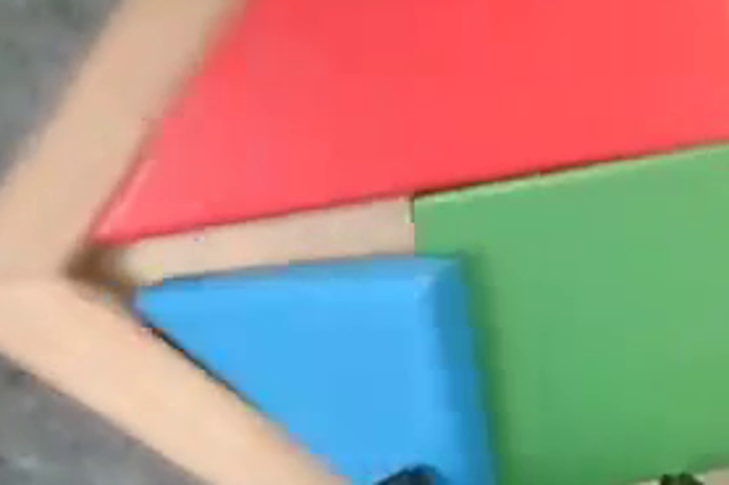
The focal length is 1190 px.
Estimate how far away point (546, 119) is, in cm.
12.4
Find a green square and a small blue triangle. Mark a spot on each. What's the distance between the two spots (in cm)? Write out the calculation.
Green square: at (617, 273), depth ≈ 12.9 cm
Small blue triangle: at (350, 352), depth ≈ 12.6 cm
Difference across the image ≈ 3.0 cm
Depth difference = 12.9 - 12.6 = 0.3 cm
Total distance = sqrt(difference across the image^2 + depth difference^2) = sqrt(3.0^2 + 0.3^2) = 3.0 cm
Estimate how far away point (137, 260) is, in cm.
12.8
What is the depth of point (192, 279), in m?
0.129
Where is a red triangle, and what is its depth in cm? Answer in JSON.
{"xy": [502, 1], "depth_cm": 12.2}
